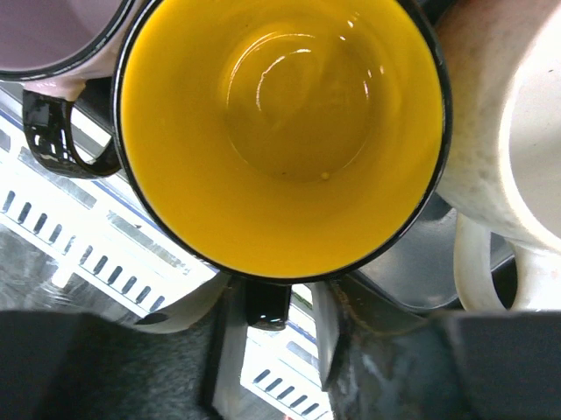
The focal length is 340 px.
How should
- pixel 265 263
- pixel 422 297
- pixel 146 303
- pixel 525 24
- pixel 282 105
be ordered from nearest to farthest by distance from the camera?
1. pixel 525 24
2. pixel 265 263
3. pixel 282 105
4. pixel 422 297
5. pixel 146 303

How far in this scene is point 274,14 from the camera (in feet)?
0.39

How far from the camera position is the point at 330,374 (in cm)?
8.8

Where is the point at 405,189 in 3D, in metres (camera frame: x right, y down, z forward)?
(0.034, -0.007, 0.095)

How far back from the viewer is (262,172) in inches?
5.92

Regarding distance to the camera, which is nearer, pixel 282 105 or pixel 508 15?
pixel 508 15

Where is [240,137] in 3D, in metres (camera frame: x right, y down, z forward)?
(-0.018, -0.033, 0.148)

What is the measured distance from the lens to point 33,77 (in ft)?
0.28

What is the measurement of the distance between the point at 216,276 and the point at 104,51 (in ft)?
0.23

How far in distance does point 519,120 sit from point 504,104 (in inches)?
3.64

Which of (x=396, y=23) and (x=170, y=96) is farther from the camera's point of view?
(x=170, y=96)

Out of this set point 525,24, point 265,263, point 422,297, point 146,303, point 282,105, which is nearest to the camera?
point 525,24

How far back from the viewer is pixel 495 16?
0.08 m

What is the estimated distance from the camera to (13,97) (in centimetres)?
17.9

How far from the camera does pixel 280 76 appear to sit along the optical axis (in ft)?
0.46

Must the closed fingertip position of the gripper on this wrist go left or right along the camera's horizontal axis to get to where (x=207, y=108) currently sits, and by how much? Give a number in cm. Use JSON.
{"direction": "left", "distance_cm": 2.8}

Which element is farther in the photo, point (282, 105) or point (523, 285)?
point (282, 105)

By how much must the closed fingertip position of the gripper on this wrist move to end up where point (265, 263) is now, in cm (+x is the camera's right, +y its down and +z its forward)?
(-0.5, -0.4, -4.8)

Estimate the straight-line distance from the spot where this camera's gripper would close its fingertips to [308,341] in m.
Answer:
0.10

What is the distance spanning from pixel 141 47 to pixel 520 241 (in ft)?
0.39

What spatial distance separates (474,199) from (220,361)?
0.264ft

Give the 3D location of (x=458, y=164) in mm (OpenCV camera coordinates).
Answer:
(48, -13, 93)

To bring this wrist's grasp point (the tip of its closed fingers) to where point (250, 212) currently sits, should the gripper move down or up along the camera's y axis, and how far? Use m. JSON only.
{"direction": "up", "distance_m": 0.019}

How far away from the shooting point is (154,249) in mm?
206

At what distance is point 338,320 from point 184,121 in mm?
82

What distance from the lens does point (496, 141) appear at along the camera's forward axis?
0.259 ft

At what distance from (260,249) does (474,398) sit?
0.08 metres
